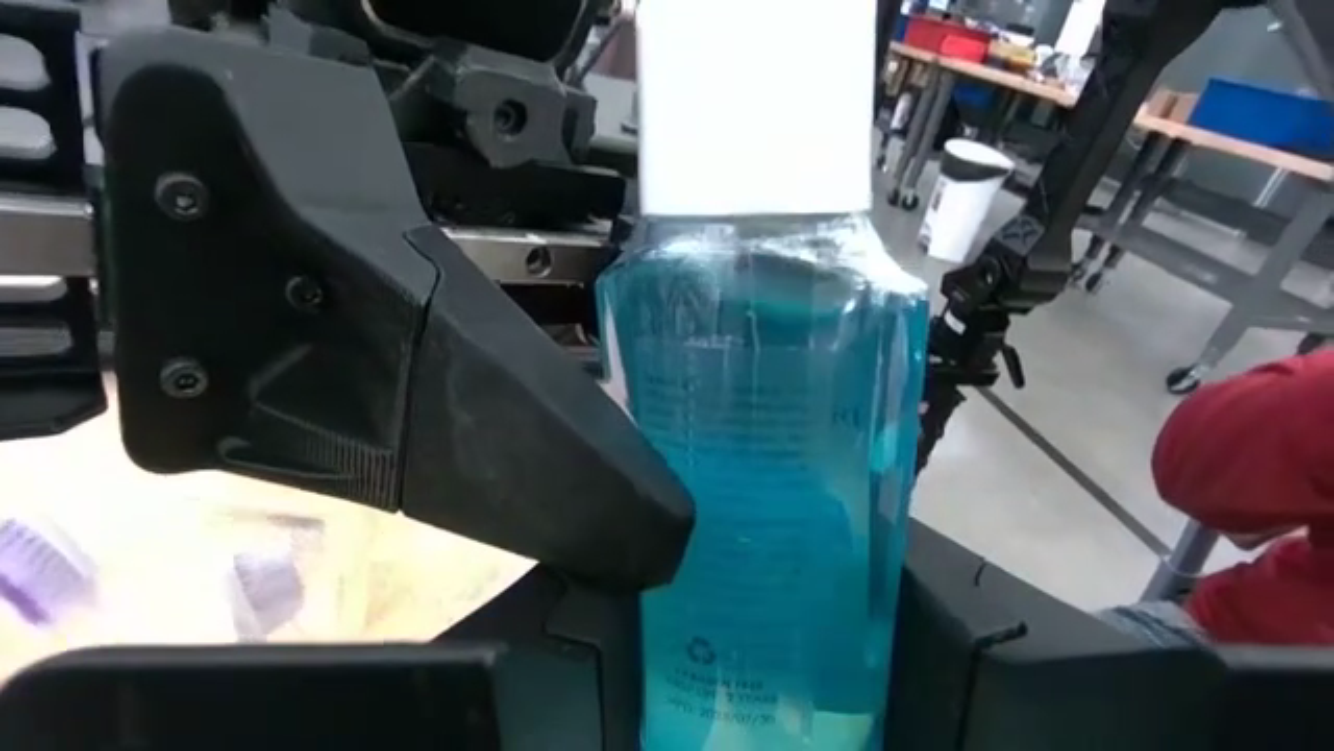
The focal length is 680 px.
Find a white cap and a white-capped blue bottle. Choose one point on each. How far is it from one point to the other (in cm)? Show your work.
White cap: at (757, 65), depth: about 6.7 cm
White-capped blue bottle: at (761, 305), depth: about 6.2 cm
Difference in the image plane: about 2.5 cm
Depth difference = 6.7 - 6.2 = 0.5 cm
Straight-line distance = sqrt(difference in the image plane^2 + depth difference^2) = sqrt(2.5^2 + 0.5^2) = 2.5 cm
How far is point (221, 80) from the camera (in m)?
0.08
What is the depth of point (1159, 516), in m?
2.12
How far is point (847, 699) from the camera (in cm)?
7.2
